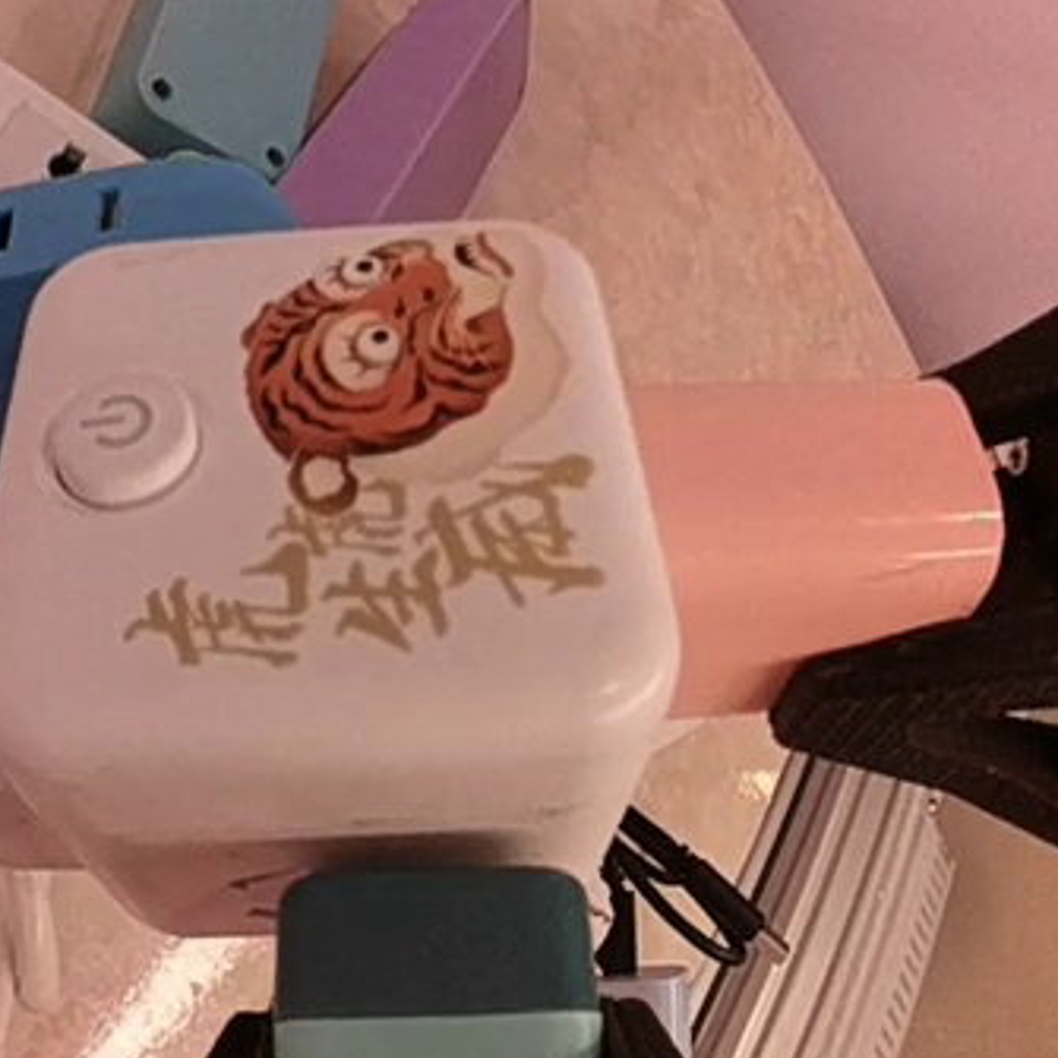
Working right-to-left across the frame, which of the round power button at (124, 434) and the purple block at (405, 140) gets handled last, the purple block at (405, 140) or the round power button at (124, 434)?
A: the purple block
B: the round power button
B
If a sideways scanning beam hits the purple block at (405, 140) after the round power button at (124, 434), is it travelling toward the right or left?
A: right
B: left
A
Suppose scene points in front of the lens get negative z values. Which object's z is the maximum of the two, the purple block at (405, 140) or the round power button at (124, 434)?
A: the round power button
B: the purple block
A
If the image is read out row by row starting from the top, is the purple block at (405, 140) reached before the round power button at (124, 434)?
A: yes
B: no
A
